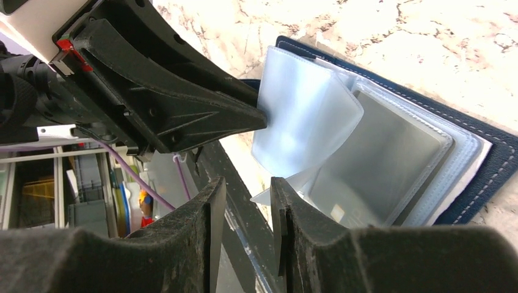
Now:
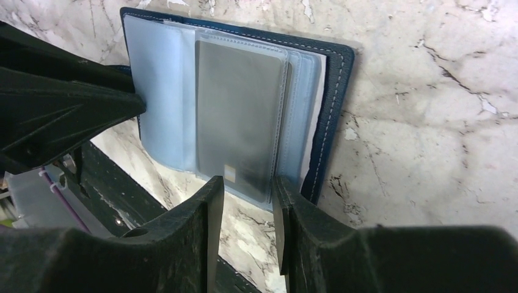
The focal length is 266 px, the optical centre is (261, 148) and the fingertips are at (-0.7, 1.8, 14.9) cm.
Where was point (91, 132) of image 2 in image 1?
[219, 134]
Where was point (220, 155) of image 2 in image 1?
[333, 196]
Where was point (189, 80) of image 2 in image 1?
[320, 117]
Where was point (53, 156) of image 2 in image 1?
[188, 146]
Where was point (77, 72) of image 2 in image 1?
[222, 86]
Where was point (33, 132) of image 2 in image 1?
[180, 126]
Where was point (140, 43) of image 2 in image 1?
[283, 72]
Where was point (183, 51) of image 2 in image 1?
[326, 91]
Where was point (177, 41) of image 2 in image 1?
[323, 81]
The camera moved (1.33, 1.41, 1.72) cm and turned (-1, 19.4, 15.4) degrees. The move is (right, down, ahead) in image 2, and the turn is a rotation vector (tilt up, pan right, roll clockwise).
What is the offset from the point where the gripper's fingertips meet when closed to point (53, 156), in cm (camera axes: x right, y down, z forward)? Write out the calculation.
In image 1: (188, 146)
Lens distortion: too large to triangulate
Estimated depth ≈ 17.0 cm
Right of the camera ≈ -13.5 cm
Down from the camera ≈ 0.5 cm
Offset = (right, down, depth) - fingertips = (-13.5, 0.5, 17.0) - (-0.7, 1.8, 14.9) = (-12.8, -1.3, 2.1) cm
If I closed now, would that point be between the fingertips? no
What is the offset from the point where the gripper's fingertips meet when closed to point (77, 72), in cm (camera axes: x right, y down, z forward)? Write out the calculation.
In image 1: (222, 86)
Lens distortion: too large to triangulate
Estimated depth ≈ 16.9 cm
Right of the camera = (x - centre x) · depth / focal length = (77 - 261) · 16.9 / 266 = -11.7 cm
Down from the camera = (y - centre y) · depth / focal length = (72 - 148) · 16.9 / 266 = -4.8 cm
Offset = (right, down, depth) - fingertips = (-11.7, -4.8, 16.9) - (-0.7, 1.8, 14.9) = (-11.0, -6.6, 2.0) cm
If I closed now, would that point be between the fingertips? no
